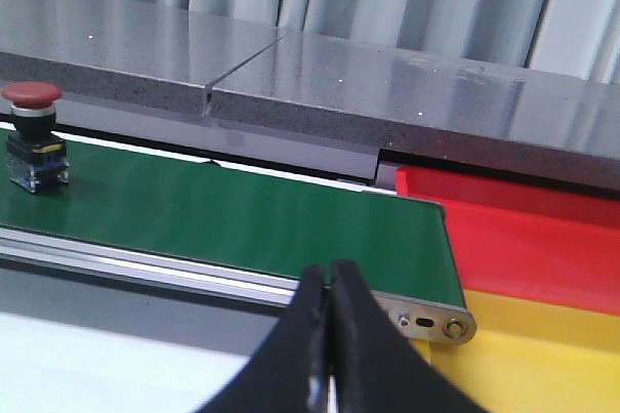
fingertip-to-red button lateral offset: 21.4 cm to the left
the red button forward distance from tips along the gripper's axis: 26.7 cm
